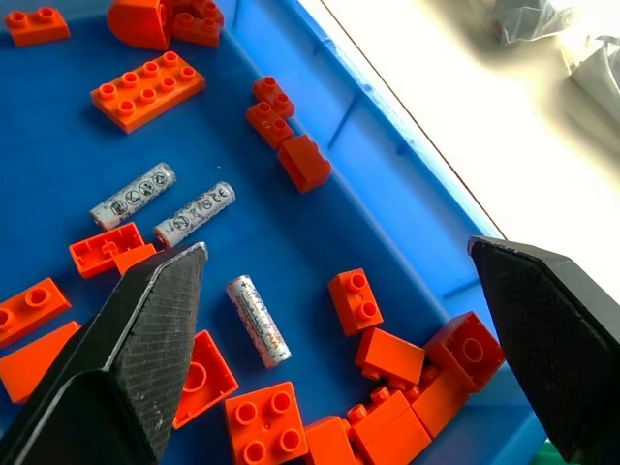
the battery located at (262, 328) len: 4 cm
